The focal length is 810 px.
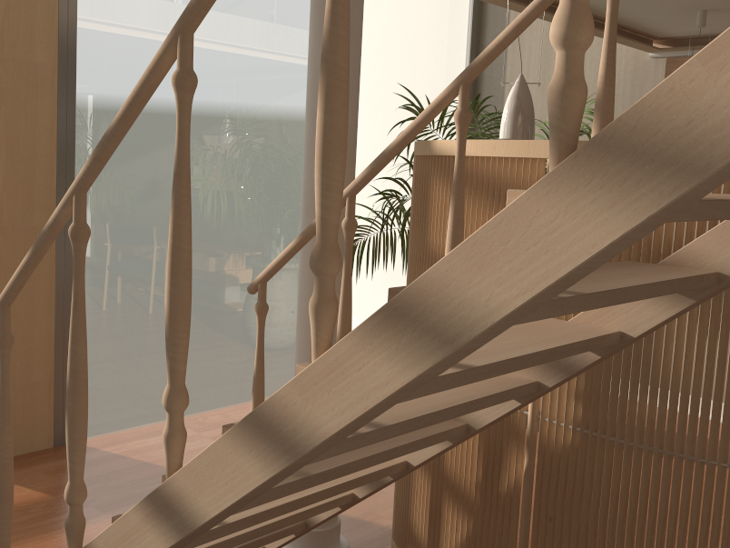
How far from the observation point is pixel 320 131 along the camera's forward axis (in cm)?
129

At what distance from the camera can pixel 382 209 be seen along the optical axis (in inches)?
173

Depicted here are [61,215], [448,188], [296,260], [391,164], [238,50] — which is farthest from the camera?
[391,164]

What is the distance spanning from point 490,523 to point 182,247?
1397 mm

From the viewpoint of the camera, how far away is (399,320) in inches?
46.8

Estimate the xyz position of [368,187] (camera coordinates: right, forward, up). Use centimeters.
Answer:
(2, 574, 62)

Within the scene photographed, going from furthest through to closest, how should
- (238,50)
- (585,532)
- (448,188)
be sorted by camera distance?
(238,50), (448,188), (585,532)

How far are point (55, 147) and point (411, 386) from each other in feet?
10.9

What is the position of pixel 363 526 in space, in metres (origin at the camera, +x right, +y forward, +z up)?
(-0.01, 3.51, -1.09)

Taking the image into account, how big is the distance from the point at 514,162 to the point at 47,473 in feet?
9.19

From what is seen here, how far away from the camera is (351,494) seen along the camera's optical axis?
2595mm

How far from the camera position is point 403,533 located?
293 cm

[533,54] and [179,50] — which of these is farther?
[533,54]

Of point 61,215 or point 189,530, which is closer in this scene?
point 189,530

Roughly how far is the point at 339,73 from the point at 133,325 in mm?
3497

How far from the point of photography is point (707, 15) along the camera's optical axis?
4549 millimetres

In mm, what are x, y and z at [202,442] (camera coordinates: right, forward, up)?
(-892, 4412, -918)

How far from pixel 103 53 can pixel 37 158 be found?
664mm

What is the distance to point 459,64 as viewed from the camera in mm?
6330

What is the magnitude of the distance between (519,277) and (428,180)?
172 cm

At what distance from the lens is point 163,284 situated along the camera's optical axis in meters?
4.59

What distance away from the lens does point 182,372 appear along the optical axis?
5.39 ft

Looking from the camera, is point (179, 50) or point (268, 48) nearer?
point (179, 50)
